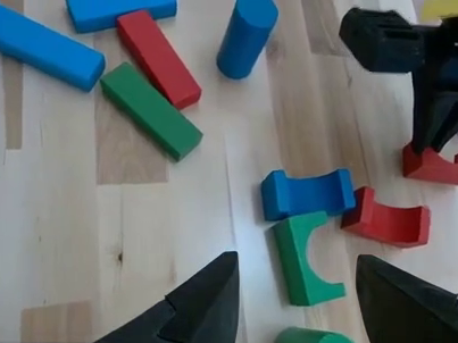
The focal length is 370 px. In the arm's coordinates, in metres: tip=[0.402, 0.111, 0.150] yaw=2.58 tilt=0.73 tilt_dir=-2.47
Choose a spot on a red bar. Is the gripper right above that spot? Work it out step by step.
Red bar: pixel (142, 38)
Spot straight below the gripper: (222, 299)
Gap right in the picture ≈ -0.070 m
Gap up in the picture ≈ 0.178 m
Picture right, in the arm's axes = (cos(yaw), sin(yaw)) = (cos(2.58), sin(2.58)) = (-0.846, 0.533)
Picture up, in the arm's axes = (-sin(yaw), cos(yaw)) = (-0.533, -0.846)
Move = gap right * picture right + gap up * picture up = -0.070 * (-0.846, 0.533) + 0.178 * (-0.533, -0.846) = (-0.036, -0.188) m
New position = tip + move = (0.402, 0.111) + (-0.036, -0.188) = (0.366, -0.077) m
Distance to move = sqrt((-0.036)^2 + (-0.188)^2) = 0.191 m
Lined up (within 0.02 m)? 0.191 >= 0.02, so no
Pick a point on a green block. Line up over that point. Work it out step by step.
Green block: pixel (130, 91)
Spot straight below the gripper: (222, 299)
Gap right in the picture ≈ -0.074 m
Gap up in the picture ≈ 0.134 m
Picture right, in the arm's axes = (cos(yaw), sin(yaw)) = (cos(2.58), sin(2.58)) = (-0.846, 0.533)
Picture up, in the arm's axes = (-sin(yaw), cos(yaw)) = (-0.533, -0.846)
Move = gap right * picture right + gap up * picture up = -0.074 * (-0.846, 0.533) + 0.134 * (-0.533, -0.846) = (-0.009, -0.153) m
New position = tip + move = (0.402, 0.111) + (-0.009, -0.153) = (0.393, -0.042) m
Distance to move = sqrt((-0.009)^2 + (-0.153)^2) = 0.153 m
Lined up to begin with (within 0.02 m)? 0.153 >= 0.02, so no
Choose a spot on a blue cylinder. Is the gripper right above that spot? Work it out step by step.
Blue cylinder: pixel (254, 17)
Spot straight below the gripper: (222, 299)
Gap right in the picture ≈ 0.002 m
Gap up in the picture ≈ 0.176 m
Picture right, in the arm's axes = (cos(yaw), sin(yaw)) = (cos(2.58), sin(2.58)) = (-0.846, 0.533)
Picture up, in the arm's axes = (-sin(yaw), cos(yaw)) = (-0.533, -0.846)
Move = gap right * picture right + gap up * picture up = 0.002 * (-0.846, 0.533) + 0.176 * (-0.533, -0.846) = (-0.096, -0.148) m
New position = tip + move = (0.402, 0.111) + (-0.096, -0.148) = (0.306, -0.037) m
Distance to move = sqrt((-0.096)^2 + (-0.148)^2) = 0.176 m
Lined up (within 0.02 m)? 0.176 >= 0.02, so no
